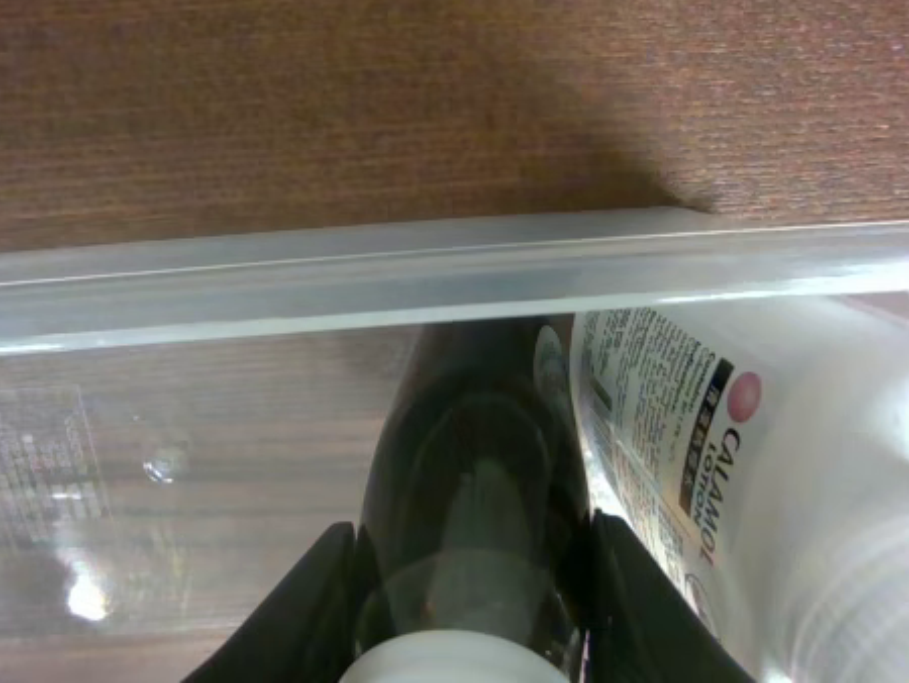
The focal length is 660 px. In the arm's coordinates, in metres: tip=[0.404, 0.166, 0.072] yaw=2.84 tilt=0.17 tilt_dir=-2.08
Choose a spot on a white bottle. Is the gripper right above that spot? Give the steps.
White bottle: pixel (804, 449)
Spot straight below the gripper: (437, 371)
Gap right in the image ≈ 0.040 m
Gap up in the image ≈ 0.025 m (measured in the arm's xy plane; from this camera angle, the point appears below the landing spot)
Image right, in the arm's axes = (cos(yaw), sin(yaw)) = (cos(2.84), sin(2.84)) = (-0.955, 0.297)
Image up, in the arm's axes = (-sin(yaw), cos(yaw)) = (-0.297, -0.955)
Move = gap right × image right + gap up × image up = 0.040 × (-0.955, 0.297) + 0.025 × (-0.297, -0.955) = (-0.046, -0.012) m
New position = tip + move = (0.404, 0.166) + (-0.046, -0.012) = (0.358, 0.154) m
Distance to move = √((-0.046)² + (-0.012)²) = 0.048 m
Lined up (within 0.02 m)? 0.048 ≥ 0.02, so no
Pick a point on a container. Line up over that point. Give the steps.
Container: pixel (95, 411)
Spot straight below the gripper: (437, 371)
Gap right in the image ≈ -0.090 m
Gap up in the image ≈ -0.010 m
Image right, in the arm's axes = (cos(yaw), sin(yaw)) = (cos(2.84), sin(2.84)) = (-0.955, 0.297)
Image up, in the arm's axes = (-sin(yaw), cos(yaw)) = (-0.297, -0.955)
Move = gap right × image right + gap up × image up = -0.090 × (-0.955, 0.297) + (-0.010) × (-0.297, -0.955) = (0.089, -0.017) m
New position = tip + move = (0.404, 0.166) + (0.089, -0.017) = (0.493, 0.149) m
Distance to move = √(0.089² + (-0.017)²) = 0.091 m
Lined up already (within 0.02 m)? 0.091 ≥ 0.02, so no
